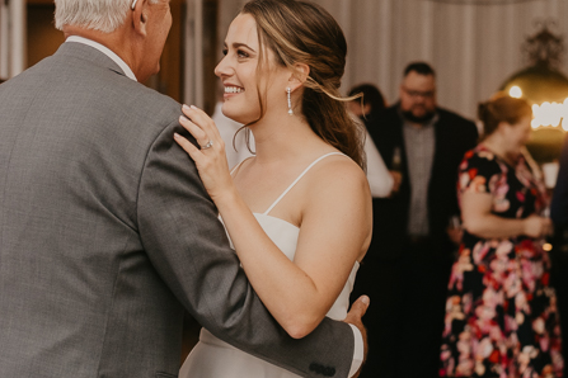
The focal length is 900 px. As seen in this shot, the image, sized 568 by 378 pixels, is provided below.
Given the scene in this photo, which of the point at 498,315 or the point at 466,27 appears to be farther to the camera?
the point at 466,27

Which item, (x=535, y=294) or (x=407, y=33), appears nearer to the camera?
(x=535, y=294)

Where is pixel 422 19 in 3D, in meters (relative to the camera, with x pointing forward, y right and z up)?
(7.09, 1.09, 1.34)

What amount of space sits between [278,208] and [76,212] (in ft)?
1.71

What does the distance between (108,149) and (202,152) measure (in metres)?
0.15

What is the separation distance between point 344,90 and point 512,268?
139 inches

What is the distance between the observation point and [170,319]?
1.40 metres

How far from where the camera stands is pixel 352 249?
5.19 feet

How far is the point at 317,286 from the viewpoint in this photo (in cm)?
148

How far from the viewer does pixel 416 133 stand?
4.74m

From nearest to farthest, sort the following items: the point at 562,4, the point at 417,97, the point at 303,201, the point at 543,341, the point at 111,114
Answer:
1. the point at 111,114
2. the point at 303,201
3. the point at 543,341
4. the point at 417,97
5. the point at 562,4

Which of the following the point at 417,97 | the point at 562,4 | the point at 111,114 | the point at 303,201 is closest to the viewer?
the point at 111,114

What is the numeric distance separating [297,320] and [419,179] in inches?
133

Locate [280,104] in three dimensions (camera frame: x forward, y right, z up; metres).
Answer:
(1.81, -0.01, 0.17)

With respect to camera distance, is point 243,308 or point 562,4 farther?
point 562,4

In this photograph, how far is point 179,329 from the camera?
1441 mm

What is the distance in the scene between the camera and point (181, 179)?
1323 millimetres

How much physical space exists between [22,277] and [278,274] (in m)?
0.39

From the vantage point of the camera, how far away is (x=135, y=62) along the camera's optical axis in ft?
4.78

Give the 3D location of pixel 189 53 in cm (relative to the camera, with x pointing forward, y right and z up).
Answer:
(638, -67, 97)

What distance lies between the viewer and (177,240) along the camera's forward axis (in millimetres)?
1288

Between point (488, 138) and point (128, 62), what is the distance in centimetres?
259

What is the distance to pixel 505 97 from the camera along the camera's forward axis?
3741 mm
